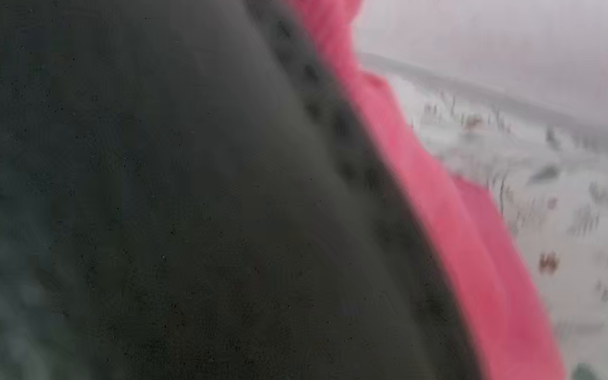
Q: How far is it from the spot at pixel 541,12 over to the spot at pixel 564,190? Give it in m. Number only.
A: 0.163
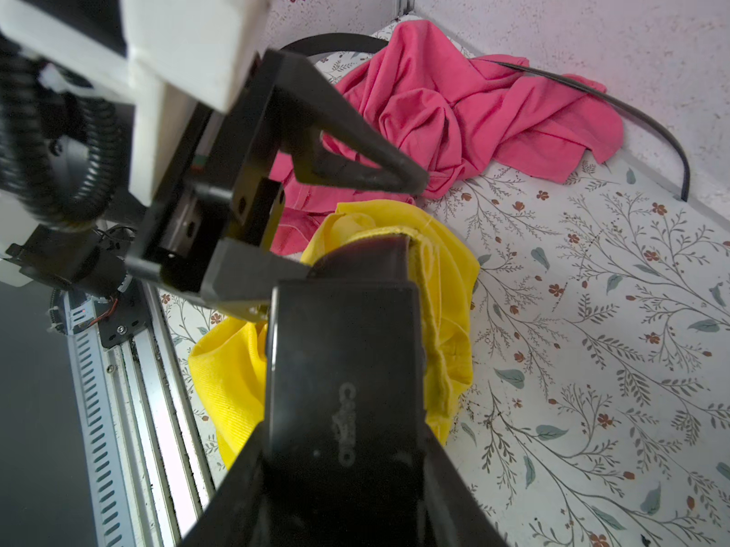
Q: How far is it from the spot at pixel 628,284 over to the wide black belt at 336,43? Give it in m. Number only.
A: 0.666
